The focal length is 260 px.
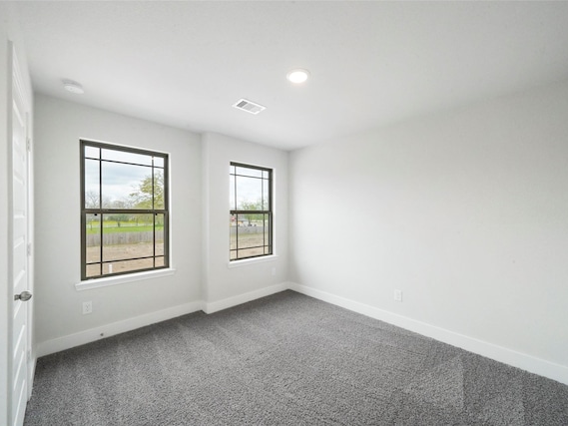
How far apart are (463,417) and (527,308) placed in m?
1.23

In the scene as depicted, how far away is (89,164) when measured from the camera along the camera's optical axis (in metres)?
2.71

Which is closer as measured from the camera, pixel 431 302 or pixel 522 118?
pixel 522 118

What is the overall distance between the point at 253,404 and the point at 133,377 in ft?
3.47

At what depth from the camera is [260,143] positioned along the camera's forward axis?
13.3 feet

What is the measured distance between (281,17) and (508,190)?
2502 mm

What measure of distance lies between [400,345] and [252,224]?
256 centimetres

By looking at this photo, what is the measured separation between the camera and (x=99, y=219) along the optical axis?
276cm

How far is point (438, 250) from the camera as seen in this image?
2.90 m

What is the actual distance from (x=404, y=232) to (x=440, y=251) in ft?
1.37

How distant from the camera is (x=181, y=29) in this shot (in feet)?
5.13

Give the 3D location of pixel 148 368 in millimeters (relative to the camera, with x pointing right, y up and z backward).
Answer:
(-1201, -1371, -2232)

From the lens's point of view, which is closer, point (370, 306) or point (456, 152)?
point (456, 152)

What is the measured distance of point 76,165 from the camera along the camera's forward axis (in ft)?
8.36

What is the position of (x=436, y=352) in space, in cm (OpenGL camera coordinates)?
(151, -138, -261)

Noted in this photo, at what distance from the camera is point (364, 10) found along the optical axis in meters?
1.45

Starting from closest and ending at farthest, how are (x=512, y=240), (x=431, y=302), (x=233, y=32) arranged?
(x=233, y=32), (x=512, y=240), (x=431, y=302)

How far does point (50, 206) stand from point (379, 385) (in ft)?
11.1

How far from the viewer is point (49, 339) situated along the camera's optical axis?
2.39m

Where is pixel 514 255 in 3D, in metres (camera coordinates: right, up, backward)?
(2.12, -0.39, -2.45)

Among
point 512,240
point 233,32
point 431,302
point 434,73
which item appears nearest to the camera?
point 233,32

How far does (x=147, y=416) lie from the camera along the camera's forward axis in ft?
5.68
